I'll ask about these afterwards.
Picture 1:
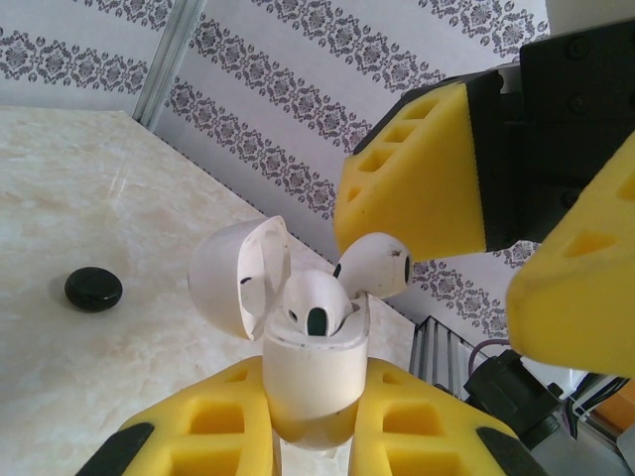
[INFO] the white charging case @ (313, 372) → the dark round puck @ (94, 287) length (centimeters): 35.6
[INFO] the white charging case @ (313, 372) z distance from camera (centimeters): 6.7
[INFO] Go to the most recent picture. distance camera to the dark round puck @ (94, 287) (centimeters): 36.0
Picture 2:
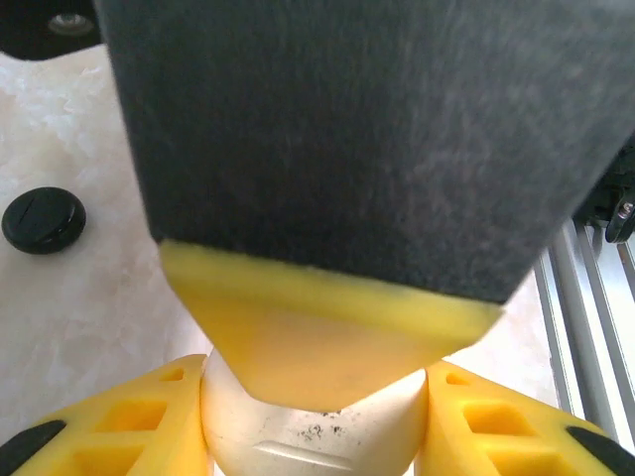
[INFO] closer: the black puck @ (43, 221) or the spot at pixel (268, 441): spot at pixel (268, 441)
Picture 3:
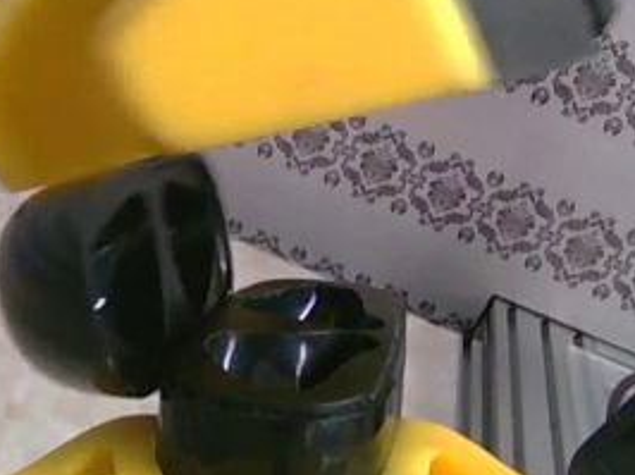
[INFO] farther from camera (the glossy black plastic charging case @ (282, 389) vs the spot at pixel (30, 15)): spot at pixel (30, 15)
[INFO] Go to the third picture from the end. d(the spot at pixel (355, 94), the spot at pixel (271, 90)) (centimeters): 16.7
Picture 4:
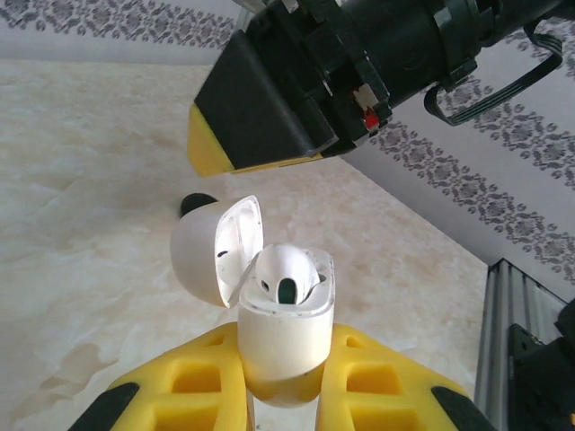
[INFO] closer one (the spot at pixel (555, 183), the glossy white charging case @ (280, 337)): glossy white charging case @ (280, 337)
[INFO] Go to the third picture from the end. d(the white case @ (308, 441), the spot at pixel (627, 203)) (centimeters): 34.7
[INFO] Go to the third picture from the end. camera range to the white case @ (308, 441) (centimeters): 7.3
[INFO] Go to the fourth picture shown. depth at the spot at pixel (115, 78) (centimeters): 55.9
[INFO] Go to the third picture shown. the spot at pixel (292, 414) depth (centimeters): 7.9
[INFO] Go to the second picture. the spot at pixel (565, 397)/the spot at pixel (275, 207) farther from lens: spot at pixel (565, 397)
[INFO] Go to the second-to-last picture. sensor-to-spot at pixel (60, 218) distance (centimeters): 8.2
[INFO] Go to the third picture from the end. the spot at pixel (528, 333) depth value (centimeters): 25.9
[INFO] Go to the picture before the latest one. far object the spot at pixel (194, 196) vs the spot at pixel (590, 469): spot at pixel (590, 469)
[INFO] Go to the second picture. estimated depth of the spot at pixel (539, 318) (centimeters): 26.5
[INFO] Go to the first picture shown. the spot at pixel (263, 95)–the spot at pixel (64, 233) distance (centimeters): 47.3
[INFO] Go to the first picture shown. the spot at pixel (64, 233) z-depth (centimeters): 42.3
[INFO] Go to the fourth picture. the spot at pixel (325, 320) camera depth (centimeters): 7.0
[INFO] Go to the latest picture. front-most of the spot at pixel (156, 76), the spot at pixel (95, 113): spot at pixel (95, 113)
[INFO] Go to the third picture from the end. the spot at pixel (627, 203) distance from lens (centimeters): 30.4
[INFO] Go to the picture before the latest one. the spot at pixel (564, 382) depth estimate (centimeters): 74.1
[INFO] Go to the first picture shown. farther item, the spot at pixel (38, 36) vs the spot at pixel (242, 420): spot at pixel (38, 36)
